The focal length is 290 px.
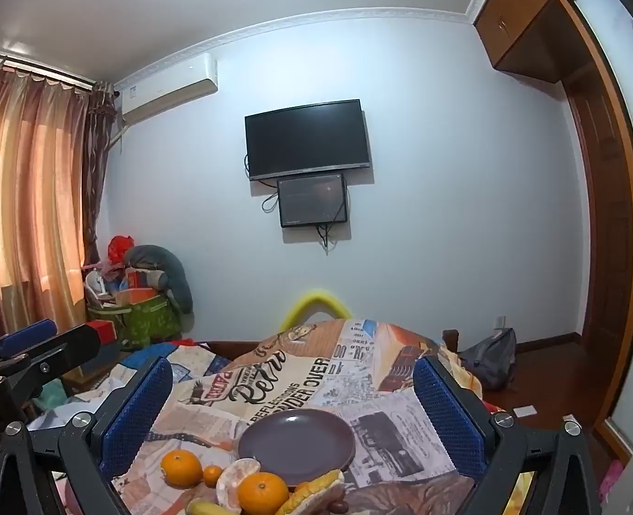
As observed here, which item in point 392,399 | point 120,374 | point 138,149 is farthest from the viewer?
point 138,149

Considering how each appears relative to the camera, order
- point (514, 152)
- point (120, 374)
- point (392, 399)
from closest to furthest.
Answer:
point (392, 399)
point (120, 374)
point (514, 152)

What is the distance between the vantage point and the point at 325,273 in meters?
1.76

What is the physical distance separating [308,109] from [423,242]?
3.494 feet

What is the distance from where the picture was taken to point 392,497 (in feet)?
0.90

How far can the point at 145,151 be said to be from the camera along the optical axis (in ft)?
6.03

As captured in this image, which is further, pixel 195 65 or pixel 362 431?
pixel 195 65

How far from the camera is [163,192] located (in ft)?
6.06

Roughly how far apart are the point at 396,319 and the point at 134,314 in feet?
5.38

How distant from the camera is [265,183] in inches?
68.87

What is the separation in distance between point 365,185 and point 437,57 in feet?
3.72

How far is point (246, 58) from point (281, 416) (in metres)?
2.16

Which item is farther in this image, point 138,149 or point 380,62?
point 138,149

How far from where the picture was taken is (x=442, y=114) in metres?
1.56

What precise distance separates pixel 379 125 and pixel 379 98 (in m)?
0.19

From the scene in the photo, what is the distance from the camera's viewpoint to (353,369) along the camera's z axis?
2.359ft

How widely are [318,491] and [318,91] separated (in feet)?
6.37

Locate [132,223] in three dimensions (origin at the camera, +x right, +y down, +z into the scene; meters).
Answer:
(-1.427, -0.296, 1.902)

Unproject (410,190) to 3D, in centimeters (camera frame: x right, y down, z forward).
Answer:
(57.3, -41.1, 164.4)

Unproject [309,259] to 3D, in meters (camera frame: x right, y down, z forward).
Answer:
(-0.041, 0.014, 1.766)

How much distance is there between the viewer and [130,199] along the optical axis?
1.89 m

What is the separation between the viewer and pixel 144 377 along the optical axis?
81 mm

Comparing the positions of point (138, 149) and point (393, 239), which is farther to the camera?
point (138, 149)
